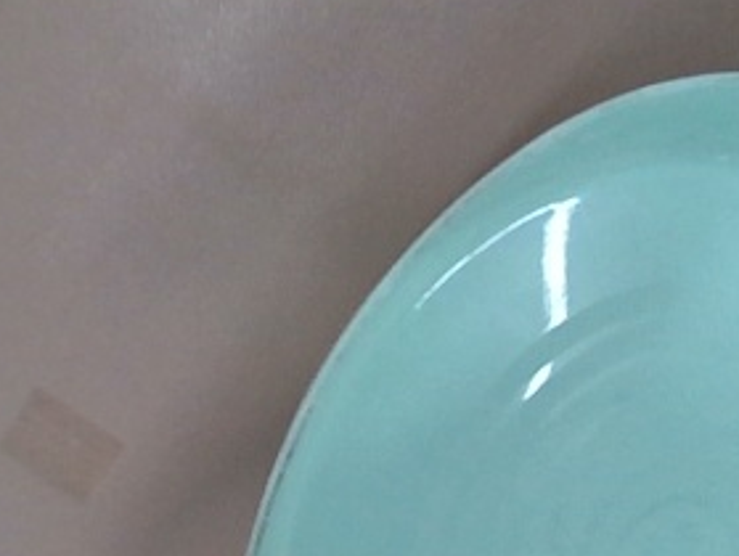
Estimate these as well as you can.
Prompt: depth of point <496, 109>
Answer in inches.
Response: 9.8 in, roughly.

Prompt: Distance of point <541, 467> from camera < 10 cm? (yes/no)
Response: no

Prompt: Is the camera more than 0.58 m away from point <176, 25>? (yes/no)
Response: no

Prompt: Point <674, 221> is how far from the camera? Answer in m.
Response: Roughly 0.172 m from the viewpoint.

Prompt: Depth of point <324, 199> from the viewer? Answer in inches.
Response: I'd say 10.1 in.

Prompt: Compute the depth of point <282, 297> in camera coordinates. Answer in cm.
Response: The camera is 26.3 cm from point <282, 297>.

